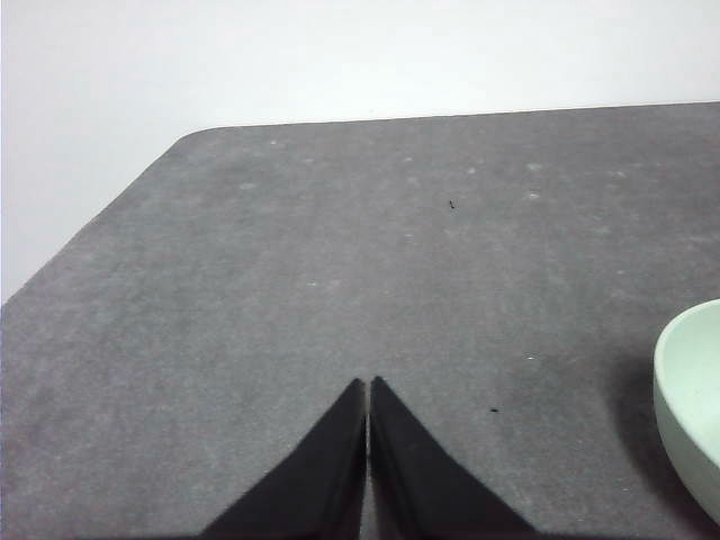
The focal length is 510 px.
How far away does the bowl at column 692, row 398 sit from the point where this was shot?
0.245 metres

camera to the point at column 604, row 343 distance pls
0.306 metres

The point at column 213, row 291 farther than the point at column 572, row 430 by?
0.124 metres

